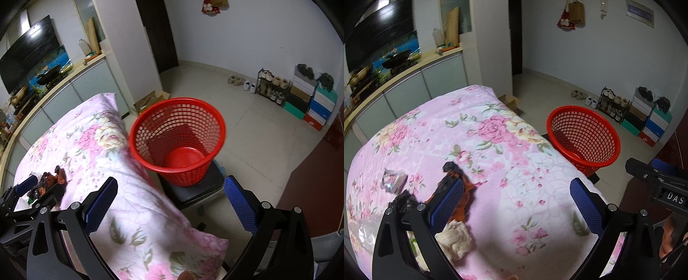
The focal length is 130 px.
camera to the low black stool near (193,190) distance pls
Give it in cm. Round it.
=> 37
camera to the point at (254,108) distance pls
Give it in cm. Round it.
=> 117
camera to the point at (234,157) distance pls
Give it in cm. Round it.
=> 91
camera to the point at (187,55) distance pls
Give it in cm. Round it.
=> 199
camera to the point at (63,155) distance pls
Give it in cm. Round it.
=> 28
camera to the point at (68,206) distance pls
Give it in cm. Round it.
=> 18
